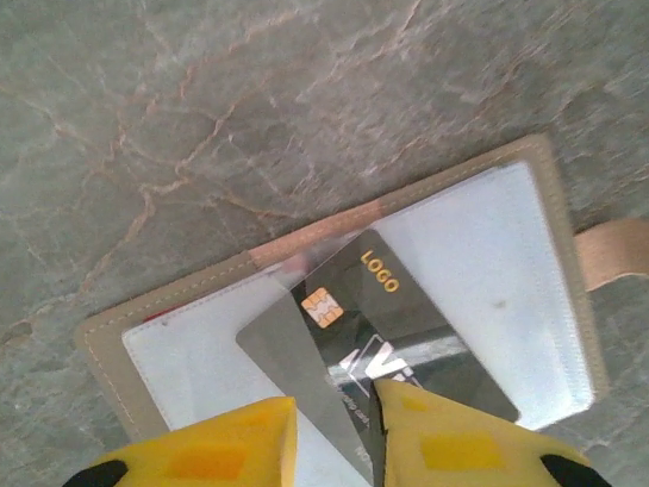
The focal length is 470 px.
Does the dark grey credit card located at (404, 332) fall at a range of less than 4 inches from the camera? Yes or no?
No
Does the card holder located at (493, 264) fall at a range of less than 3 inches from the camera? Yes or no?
No
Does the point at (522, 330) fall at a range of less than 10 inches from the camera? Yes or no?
Yes
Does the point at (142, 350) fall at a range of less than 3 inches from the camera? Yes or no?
No
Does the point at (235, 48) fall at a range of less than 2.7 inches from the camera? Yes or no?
No
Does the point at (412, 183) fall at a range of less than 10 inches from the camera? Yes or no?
Yes
